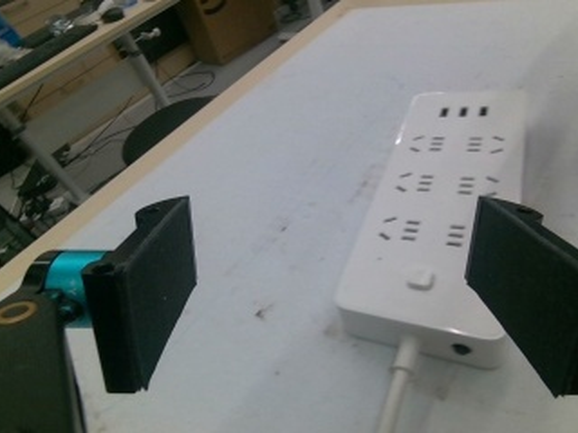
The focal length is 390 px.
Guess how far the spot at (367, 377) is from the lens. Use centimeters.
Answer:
about 20.5 cm
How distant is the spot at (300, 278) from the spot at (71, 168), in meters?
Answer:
about 2.215 m
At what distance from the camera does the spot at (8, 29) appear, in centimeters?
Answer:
about 142.1 cm
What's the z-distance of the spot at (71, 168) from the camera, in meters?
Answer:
about 2.117 m
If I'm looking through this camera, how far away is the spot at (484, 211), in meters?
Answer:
about 0.098 m
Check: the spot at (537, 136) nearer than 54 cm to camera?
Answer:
yes
